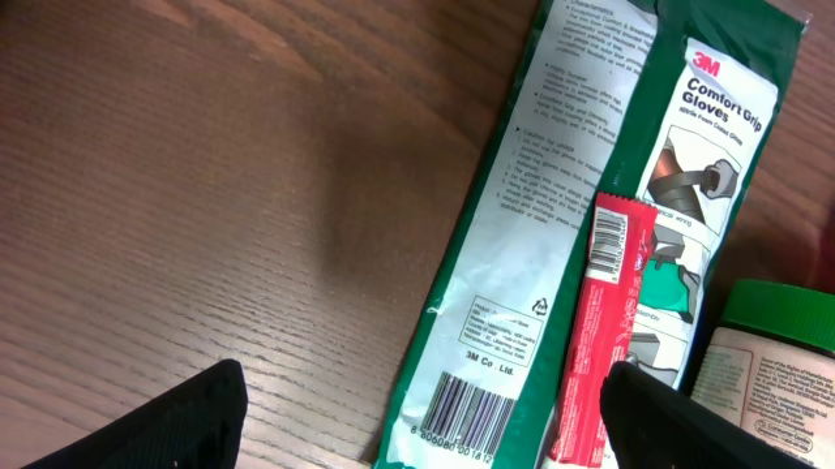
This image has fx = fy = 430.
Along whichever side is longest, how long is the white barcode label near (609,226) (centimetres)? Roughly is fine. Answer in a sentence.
The maximum extent of the white barcode label near (609,226) is roughly 3 centimetres.
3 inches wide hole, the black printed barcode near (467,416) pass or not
Yes.
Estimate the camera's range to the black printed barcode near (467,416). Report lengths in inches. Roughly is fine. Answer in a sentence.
From the viewpoint of this photo, the black printed barcode near (467,416) is 8 inches away.
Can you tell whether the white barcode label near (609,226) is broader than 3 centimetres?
No.
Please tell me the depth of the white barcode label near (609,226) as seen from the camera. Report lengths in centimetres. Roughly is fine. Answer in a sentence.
The estimated depth of the white barcode label near (609,226) from the camera is 19 centimetres.
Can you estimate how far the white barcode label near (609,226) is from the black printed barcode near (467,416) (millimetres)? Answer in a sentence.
The black printed barcode near (467,416) and the white barcode label near (609,226) sit about 108 millimetres from each other.
